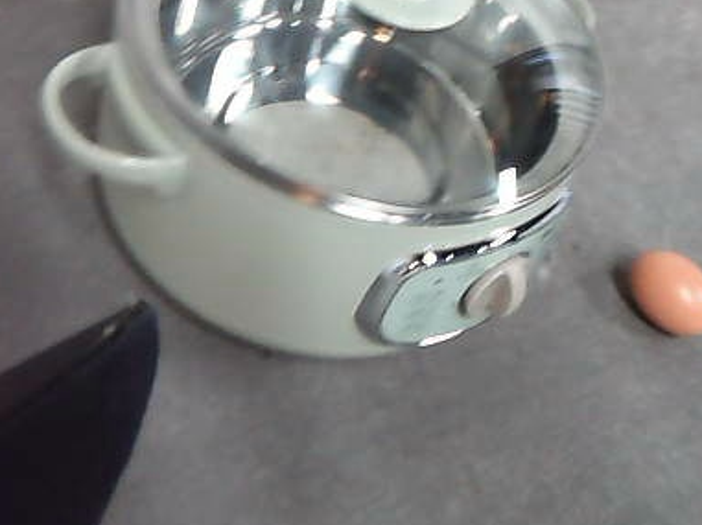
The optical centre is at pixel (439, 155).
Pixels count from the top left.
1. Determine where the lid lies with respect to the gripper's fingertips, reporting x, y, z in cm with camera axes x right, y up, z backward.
(-4.5, 9.0, -37.9)
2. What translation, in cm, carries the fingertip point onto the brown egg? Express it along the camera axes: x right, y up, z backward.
(14.2, -5.6, -37.7)
